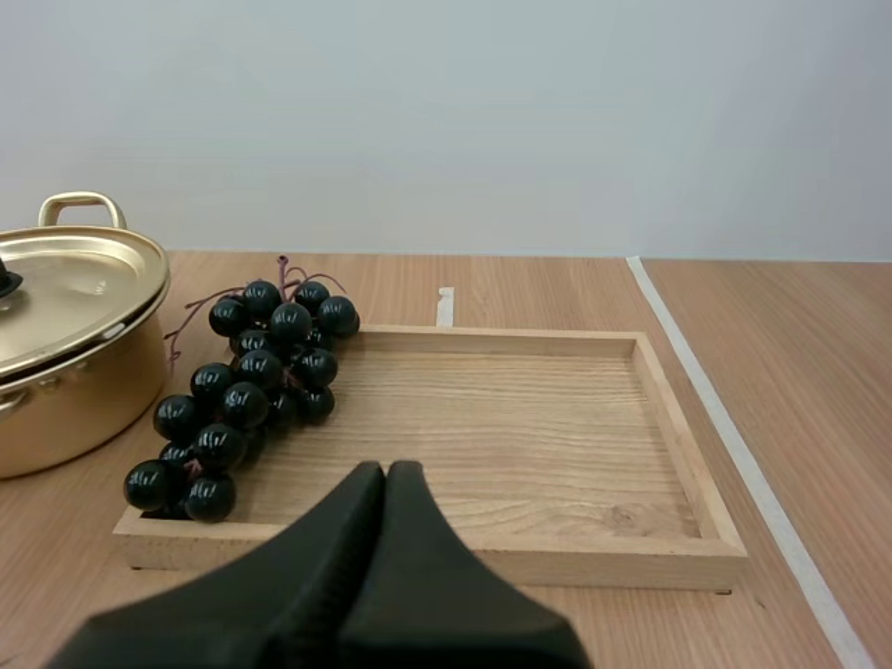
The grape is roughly 2.0cm across.
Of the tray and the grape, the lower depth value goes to the grape.
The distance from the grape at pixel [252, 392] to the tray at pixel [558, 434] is 15.7cm.
